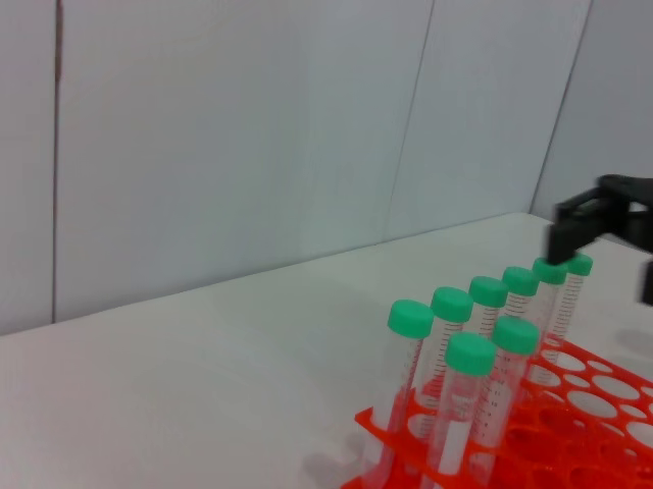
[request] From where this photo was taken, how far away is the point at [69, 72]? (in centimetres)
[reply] around 41.1 centimeters
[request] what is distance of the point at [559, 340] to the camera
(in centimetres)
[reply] around 44.1 centimeters
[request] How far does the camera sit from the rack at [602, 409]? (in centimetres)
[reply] around 38.7 centimeters
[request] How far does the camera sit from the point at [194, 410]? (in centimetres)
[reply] around 39.0 centimeters
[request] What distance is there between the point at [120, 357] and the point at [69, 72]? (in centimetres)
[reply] around 19.3 centimeters
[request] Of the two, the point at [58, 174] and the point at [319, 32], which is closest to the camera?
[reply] the point at [58, 174]
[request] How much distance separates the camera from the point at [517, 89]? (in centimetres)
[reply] around 84.0 centimeters
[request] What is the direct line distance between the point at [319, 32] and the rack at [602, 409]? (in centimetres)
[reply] around 37.8 centimeters
